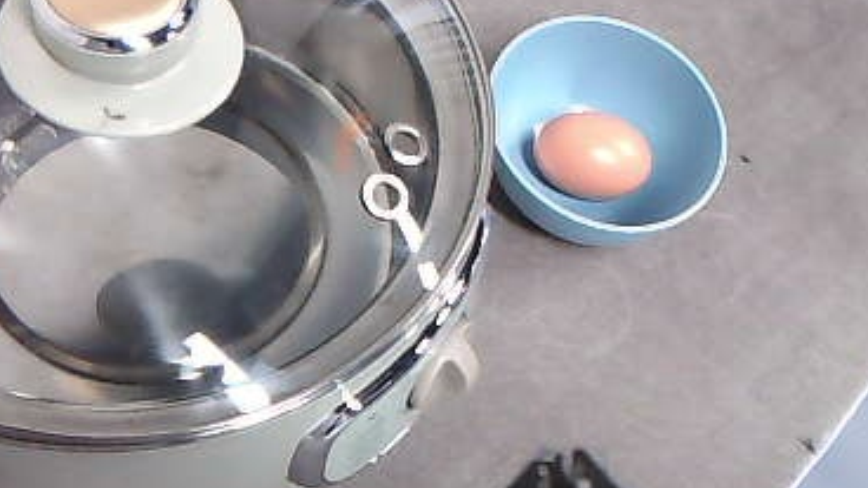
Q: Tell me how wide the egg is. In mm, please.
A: 58 millimeters
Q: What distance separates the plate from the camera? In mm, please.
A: 532 millimeters
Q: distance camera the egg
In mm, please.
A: 509 millimeters
